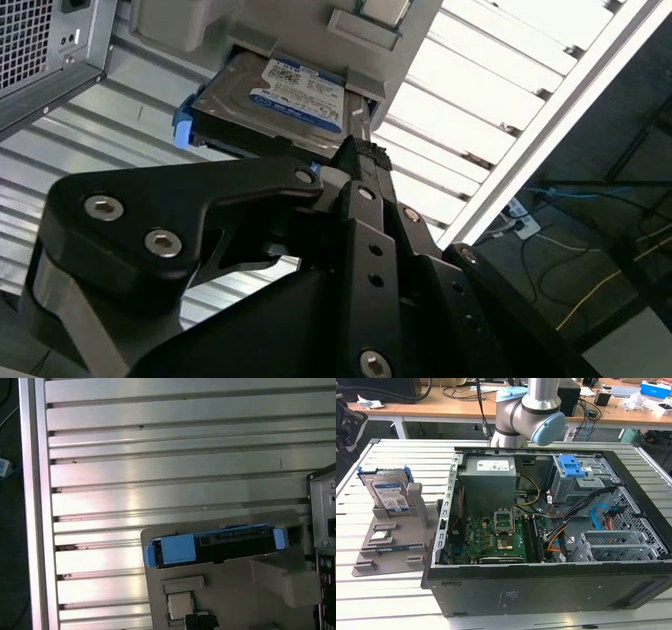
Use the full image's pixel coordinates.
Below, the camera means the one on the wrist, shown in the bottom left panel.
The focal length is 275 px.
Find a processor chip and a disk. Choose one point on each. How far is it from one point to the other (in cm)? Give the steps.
Processor chip: pixel (181, 605), depth ≈ 35.6 cm
Disk: pixel (213, 547), depth ≈ 22.2 cm
Gap across the image ≈ 9.2 cm
Depth gap = 35.6 − 22.2 = 13.4 cm
Straight-line distance = √(gap across the image² + depth gap²) = √(9.2² + 13.4²) = 16.3 cm
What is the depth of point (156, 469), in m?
0.38
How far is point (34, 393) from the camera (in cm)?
38.3
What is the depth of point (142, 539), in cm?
36.9
